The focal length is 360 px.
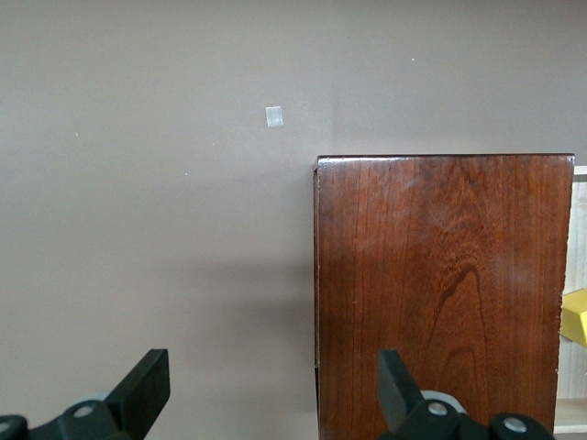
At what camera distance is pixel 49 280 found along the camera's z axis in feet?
1.913

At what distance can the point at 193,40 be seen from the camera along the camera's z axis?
0.535 meters

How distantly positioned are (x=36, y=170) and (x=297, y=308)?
1.555 ft

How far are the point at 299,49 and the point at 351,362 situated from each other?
1.461 ft

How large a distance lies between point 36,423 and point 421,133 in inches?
31.85

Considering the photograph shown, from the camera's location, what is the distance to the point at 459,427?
3.83 inches

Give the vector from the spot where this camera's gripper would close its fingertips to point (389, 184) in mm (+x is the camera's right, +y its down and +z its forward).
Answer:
(103, -101, 189)

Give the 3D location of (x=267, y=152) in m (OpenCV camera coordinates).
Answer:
(-0.045, -0.111, 0.555)

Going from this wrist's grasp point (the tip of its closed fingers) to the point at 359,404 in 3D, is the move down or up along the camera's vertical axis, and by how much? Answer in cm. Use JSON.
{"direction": "down", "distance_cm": 13.3}

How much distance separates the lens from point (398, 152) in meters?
0.554

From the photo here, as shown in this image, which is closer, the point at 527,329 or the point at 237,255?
the point at 527,329

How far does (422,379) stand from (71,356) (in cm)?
56.4

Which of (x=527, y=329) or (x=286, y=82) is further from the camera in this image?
(x=286, y=82)

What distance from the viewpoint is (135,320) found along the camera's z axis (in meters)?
0.590

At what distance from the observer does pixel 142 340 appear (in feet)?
1.949

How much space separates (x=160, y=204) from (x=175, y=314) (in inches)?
7.23

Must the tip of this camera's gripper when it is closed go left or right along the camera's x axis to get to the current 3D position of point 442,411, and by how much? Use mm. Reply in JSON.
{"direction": "right", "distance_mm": 52}

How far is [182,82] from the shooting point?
0.543 metres

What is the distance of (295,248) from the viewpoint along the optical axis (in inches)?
22.56

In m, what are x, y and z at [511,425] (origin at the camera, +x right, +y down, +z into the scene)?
(0.057, 0.054, 0.093)

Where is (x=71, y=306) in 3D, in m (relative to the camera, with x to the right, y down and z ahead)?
(-0.376, 0.138, 0.588)

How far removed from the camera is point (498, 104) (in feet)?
1.784

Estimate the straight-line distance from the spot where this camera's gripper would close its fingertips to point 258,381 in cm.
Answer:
48.6

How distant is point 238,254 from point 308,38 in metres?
0.350

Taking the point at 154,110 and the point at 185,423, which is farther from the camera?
the point at 185,423
